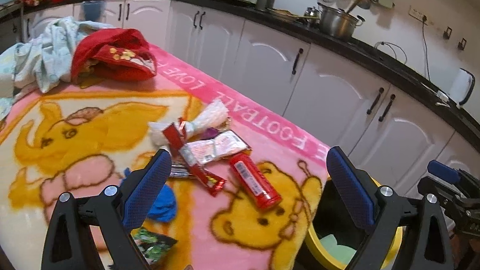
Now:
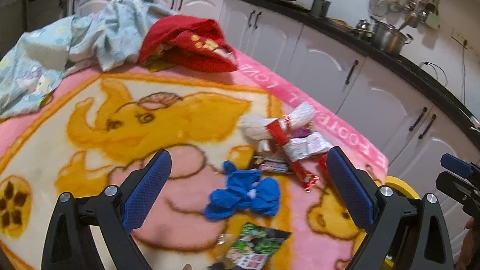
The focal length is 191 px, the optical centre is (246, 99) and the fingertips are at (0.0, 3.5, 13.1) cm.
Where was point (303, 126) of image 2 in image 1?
[217, 126]
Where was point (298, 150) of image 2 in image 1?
[203, 152]
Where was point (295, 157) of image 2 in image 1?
[192, 160]
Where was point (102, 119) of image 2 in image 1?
[38, 138]
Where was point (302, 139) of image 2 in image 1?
[208, 141]
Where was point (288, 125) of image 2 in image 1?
[183, 128]
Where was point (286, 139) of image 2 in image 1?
[180, 143]
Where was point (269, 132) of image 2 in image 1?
[166, 136]
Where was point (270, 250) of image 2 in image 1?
[157, 256]
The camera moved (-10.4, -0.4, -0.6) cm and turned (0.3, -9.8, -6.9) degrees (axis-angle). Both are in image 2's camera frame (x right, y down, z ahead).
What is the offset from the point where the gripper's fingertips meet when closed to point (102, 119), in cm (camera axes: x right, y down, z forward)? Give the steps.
Same point in image 1: (38, 138)
Lens distortion: too large to triangulate
Depth by eye: about 22.9 cm
Right of the camera: about -22.1 cm
Down from the camera: about 3.0 cm
From the fingertips = (right, down, depth) - fingertips = (-22.1, 3.0, 22.9) - (0.0, 3.5, 13.1) = (-22.1, -0.5, 9.8) cm
Between the fingers? no
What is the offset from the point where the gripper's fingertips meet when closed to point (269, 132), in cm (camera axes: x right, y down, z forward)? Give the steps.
Same point in image 1: (166, 136)
Lens distortion: too large to triangulate
Depth by eye: about 26.2 cm
Right of the camera = (x - centre x) * depth / focal length = (269 - 246) * 26.2 / 191 = 3.2 cm
Down from the camera = (y - centre y) * depth / focal length = (132 - 99) * 26.2 / 191 = 4.5 cm
From the fingertips = (right, down, depth) - fingertips = (3.2, 4.5, 26.2) - (0.0, 3.5, 13.1) = (3.2, 1.0, 13.1) cm
Between the fingers? no
